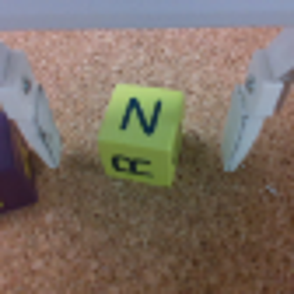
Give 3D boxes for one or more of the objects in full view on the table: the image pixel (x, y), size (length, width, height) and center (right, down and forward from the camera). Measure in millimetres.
- yellow-green letter cube: [141, 127], [35, 34, 36], [-1, -4, 182] mm

